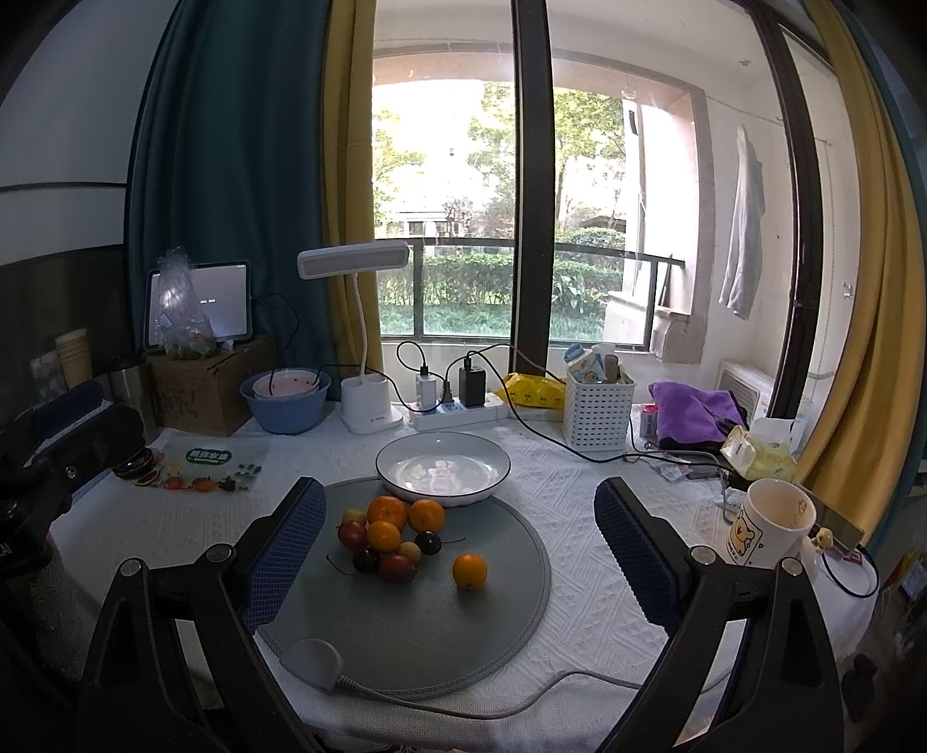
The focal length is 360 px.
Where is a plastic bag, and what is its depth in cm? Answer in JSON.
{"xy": [185, 328], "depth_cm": 50.2}
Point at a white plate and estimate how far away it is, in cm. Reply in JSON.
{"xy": [455, 469], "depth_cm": 48.6}
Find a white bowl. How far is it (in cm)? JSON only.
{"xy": [291, 383], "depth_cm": 61.6}
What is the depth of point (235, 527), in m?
0.337
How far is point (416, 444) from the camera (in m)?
0.525
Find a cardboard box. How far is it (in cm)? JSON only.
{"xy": [197, 395], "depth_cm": 49.2}
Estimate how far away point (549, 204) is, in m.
0.614
